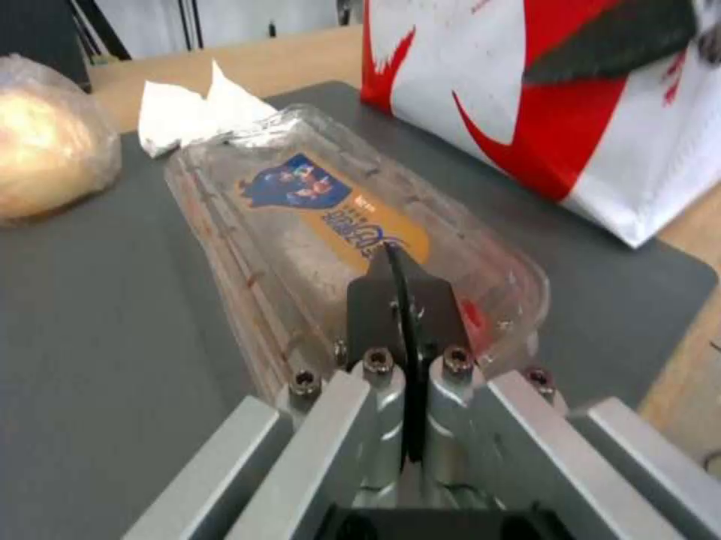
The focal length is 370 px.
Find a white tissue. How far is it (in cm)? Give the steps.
Position in the image: (176, 117)
Edges: (138, 123), (246, 90)
Apparent size = √((246 − 138)² + (123 − 90)²) = 113 px
True size ≈ 9.0 cm
Distance = focal length × true size / apparent size = 370 × 9.0 / 113 = 29.5 cm
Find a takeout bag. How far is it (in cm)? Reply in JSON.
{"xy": [622, 151], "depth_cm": 20.0}
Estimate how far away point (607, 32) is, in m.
0.150
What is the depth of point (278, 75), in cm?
49.2
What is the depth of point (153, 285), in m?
0.195
